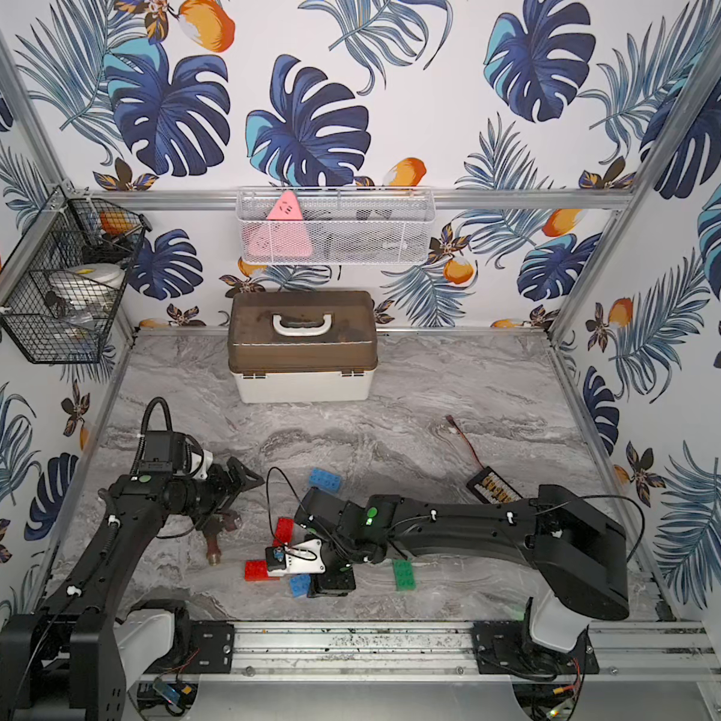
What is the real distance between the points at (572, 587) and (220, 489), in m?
0.51
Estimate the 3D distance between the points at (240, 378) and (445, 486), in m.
0.50
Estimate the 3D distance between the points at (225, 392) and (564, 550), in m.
0.83
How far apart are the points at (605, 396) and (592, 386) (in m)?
0.07
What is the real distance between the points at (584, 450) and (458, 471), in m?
0.30
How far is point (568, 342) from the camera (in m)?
1.24
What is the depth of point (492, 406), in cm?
108.3
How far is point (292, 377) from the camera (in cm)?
96.6
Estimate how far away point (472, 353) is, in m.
1.20
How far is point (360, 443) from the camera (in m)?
1.02
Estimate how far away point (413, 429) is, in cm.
104.5
